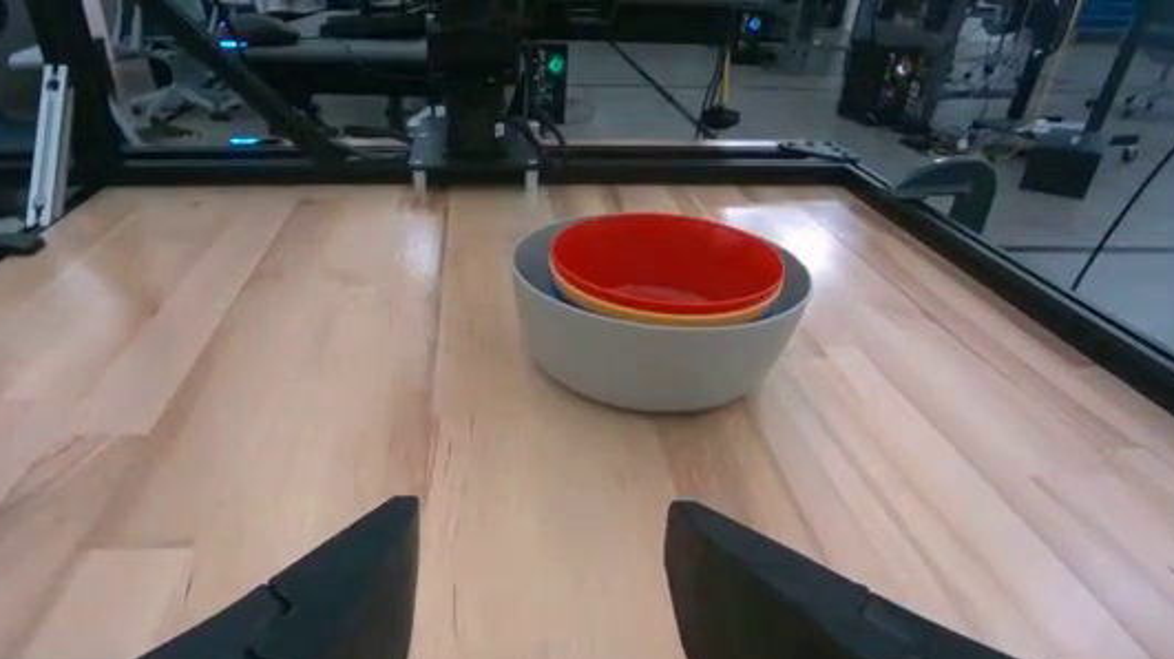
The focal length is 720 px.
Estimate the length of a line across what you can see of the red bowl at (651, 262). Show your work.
Real size ≈ 12.4 cm
Edge pixels: (551, 253), (784, 274)
Size in pixels = √((784 − 551)² + (274 − 253)²) = 234 px
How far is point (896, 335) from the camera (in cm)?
46.5
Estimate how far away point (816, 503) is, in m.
0.330
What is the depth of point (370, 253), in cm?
55.5
